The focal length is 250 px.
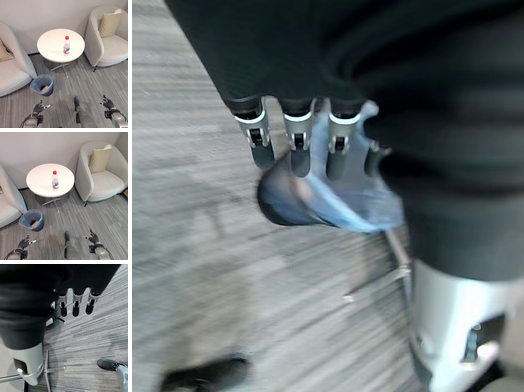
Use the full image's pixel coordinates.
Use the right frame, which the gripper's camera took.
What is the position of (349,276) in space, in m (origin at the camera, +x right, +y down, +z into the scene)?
(0.065, 0.241, 0.746)

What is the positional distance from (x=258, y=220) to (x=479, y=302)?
0.608 meters

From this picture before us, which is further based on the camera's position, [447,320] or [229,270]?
[229,270]

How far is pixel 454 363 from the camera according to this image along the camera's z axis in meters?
0.067

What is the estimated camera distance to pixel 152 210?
0.528 meters

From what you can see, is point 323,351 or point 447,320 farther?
point 323,351

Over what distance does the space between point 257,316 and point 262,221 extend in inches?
8.82

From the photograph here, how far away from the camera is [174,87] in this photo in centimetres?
58.2

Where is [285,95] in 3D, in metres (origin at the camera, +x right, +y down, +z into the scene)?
(-0.014, -0.033, 0.087)

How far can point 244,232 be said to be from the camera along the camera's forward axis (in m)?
0.609

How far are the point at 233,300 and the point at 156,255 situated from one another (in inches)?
7.15

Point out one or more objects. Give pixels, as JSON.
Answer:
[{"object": "bin", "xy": [316, 197]}]

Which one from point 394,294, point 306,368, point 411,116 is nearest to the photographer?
point 411,116

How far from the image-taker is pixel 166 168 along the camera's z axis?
55.2cm

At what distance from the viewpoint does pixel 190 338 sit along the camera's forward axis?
523mm

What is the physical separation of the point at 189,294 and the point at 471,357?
0.594 metres

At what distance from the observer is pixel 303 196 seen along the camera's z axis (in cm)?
47.9

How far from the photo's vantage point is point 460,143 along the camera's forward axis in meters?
0.051
